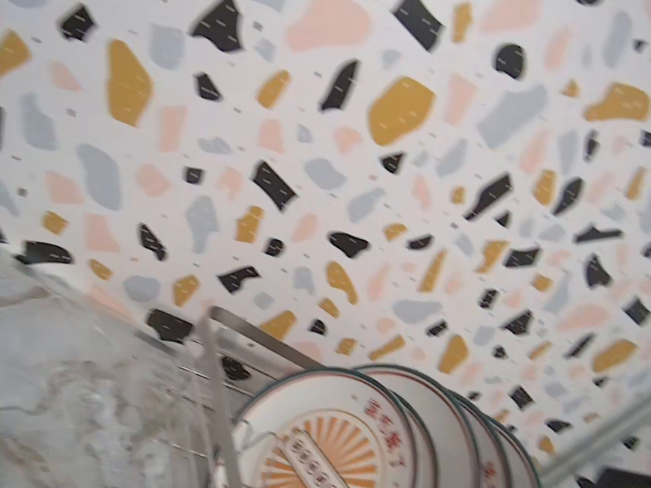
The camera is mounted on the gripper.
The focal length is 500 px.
Checking: how far is the surface at (50, 81) from my camera right now, in mm? Digits only. -> 430
Let me know the depth of the surface at (97, 142). [mm] Digits only. -> 460
How much distance separates the camera from the surface at (20, 197), in mm? Digits only. -> 460
